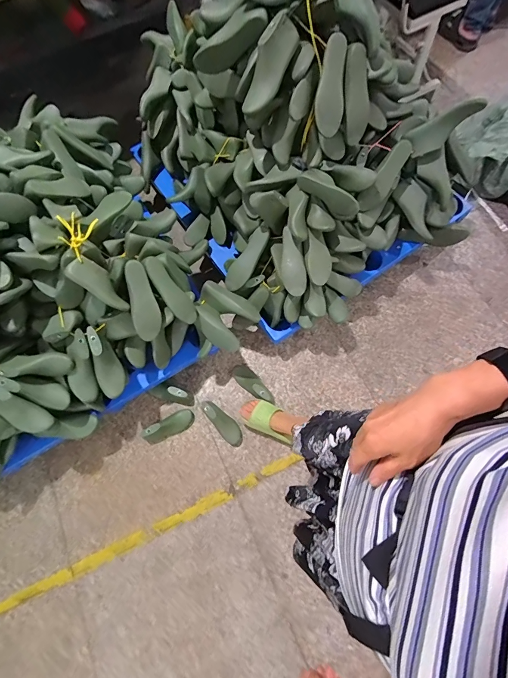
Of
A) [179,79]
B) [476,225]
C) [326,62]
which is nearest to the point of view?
[326,62]

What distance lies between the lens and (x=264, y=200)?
1014 mm

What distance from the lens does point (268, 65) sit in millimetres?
901

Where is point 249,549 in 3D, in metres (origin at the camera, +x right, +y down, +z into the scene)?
(-0.016, 0.672, 1.065)

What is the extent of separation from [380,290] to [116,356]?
3.348ft

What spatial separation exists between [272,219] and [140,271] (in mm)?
444

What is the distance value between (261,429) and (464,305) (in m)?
0.937

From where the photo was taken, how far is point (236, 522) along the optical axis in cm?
109.5

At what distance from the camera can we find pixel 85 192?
1.068 m

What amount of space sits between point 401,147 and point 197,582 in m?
1.502

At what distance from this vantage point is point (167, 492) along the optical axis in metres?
1.119

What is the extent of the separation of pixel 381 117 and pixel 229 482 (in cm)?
129.9

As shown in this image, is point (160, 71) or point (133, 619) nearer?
point (133, 619)

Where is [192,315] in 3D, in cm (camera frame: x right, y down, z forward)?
(-19.5, -7.5, 105.5)

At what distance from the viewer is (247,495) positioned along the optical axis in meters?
1.118

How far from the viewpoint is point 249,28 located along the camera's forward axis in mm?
889

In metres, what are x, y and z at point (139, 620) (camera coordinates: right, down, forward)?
(-0.340, 0.836, 0.993)

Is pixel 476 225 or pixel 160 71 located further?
pixel 476 225

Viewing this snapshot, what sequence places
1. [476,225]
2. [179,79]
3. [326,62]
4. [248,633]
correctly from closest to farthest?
[326,62], [248,633], [179,79], [476,225]

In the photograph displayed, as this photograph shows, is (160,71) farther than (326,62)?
Yes

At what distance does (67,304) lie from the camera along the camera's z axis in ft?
3.205

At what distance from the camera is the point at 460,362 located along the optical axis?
1250 mm

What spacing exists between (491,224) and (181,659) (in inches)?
76.48
